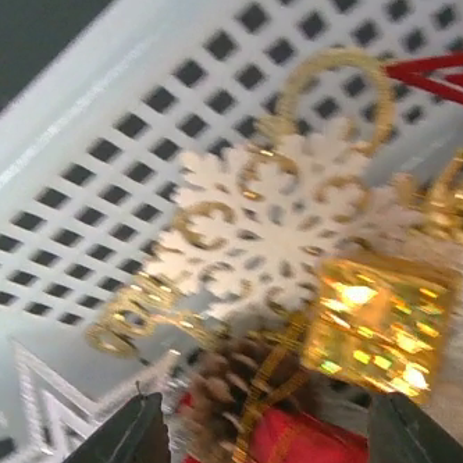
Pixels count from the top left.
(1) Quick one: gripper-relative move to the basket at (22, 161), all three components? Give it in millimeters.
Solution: left by 65, then up by 25, then forward by 66
